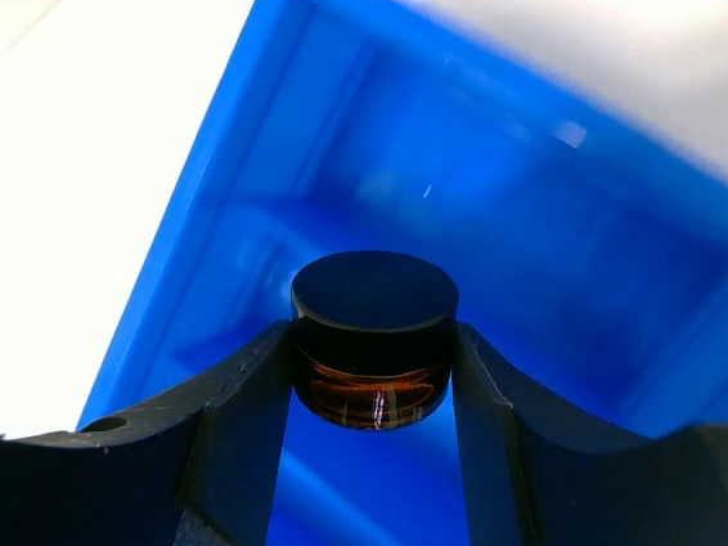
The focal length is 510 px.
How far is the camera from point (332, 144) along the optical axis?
0.246 meters

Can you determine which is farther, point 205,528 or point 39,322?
point 39,322

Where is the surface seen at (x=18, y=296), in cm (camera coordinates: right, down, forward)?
(-23.4, 1.6, 35.3)

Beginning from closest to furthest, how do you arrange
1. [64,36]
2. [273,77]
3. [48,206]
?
[273,77] < [64,36] < [48,206]

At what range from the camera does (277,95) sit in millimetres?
190

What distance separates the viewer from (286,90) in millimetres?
193

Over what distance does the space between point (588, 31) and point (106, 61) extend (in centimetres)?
26.1

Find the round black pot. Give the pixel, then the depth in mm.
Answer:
(376, 334), 122 mm

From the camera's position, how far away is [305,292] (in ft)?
0.447

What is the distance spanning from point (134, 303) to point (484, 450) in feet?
0.531

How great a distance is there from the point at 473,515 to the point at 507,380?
0.028 meters

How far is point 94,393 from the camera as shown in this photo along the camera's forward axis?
0.219 m

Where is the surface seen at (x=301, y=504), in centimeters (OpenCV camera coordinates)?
(-3.5, 13.0, 28.7)

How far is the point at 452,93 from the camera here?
0.738 ft

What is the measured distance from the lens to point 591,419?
0.077 metres

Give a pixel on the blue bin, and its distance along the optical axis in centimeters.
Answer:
(291,130), 21.1 centimeters

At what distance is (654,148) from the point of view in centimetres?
12.8

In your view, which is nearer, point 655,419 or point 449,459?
point 655,419

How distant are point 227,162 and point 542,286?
0.467 ft
